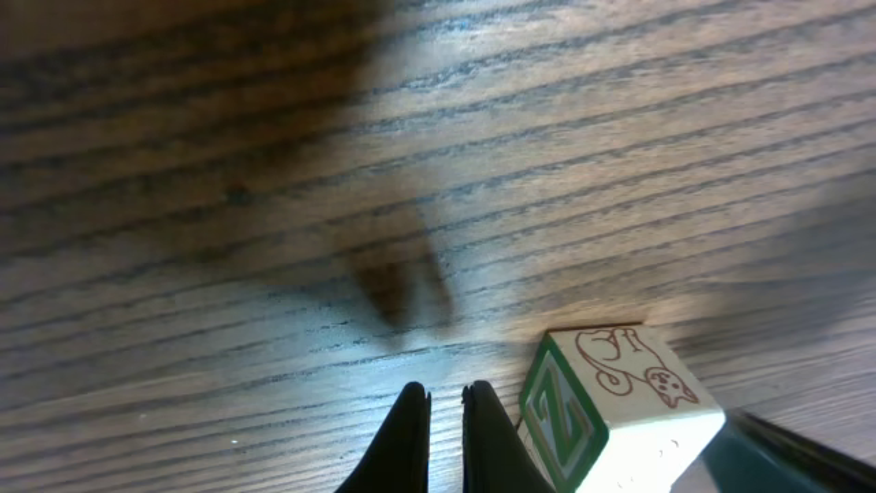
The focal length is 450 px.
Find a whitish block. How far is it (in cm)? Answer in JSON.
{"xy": [622, 415], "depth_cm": 9.1}
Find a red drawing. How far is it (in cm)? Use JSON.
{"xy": [619, 355], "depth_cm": 10.7}
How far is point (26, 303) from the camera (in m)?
0.073
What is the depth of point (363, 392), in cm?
10.8
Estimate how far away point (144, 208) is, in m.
0.069
